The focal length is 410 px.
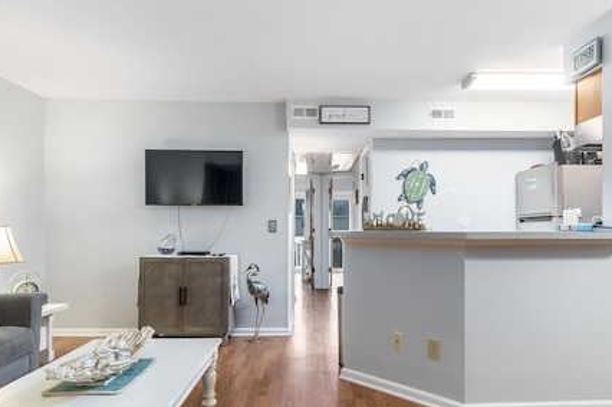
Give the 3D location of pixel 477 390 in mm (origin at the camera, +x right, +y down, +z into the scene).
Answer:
(1022, 1109, 2281)

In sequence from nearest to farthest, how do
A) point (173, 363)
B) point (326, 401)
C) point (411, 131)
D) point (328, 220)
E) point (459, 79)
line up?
point (173, 363) < point (326, 401) < point (459, 79) < point (411, 131) < point (328, 220)

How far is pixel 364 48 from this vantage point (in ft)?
10.3

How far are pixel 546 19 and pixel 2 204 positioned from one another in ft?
15.4

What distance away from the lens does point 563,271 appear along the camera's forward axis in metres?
2.35

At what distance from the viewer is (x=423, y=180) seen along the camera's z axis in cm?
478

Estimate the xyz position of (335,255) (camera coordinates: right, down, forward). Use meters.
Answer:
(0.71, 1.22, 9.37)

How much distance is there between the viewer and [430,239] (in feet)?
7.99

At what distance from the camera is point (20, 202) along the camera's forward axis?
415 centimetres

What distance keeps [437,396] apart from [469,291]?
2.26ft

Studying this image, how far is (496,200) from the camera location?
4698 millimetres

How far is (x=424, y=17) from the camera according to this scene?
8.86ft

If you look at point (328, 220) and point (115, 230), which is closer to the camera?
point (115, 230)

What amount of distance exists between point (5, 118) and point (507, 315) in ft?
14.8

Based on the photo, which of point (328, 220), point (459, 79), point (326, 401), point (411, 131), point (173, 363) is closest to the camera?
point (173, 363)

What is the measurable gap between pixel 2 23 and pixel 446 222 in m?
4.31

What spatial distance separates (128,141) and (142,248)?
115cm

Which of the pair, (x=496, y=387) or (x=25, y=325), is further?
(x=25, y=325)

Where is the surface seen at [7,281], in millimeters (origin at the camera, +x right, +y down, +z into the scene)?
(-2787, 745, 3956)

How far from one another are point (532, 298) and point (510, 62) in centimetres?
206

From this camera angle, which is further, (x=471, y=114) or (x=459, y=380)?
(x=471, y=114)

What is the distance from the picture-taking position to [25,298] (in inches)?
112

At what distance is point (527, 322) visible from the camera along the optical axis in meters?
2.32
